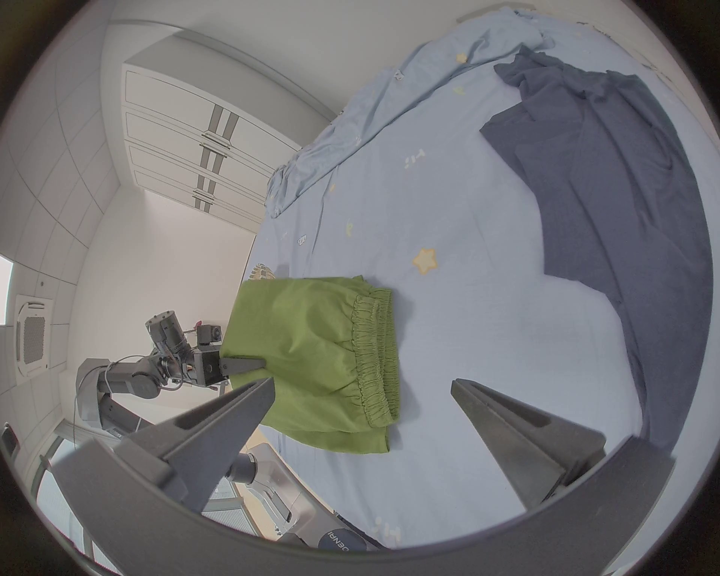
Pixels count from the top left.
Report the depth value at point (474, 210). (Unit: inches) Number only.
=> 8.9
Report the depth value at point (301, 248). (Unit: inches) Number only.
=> 22.9
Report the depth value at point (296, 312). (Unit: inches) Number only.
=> 10.6
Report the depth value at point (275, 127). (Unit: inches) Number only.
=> 37.5
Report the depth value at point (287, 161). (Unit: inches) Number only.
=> 48.1
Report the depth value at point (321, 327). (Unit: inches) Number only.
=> 10.0
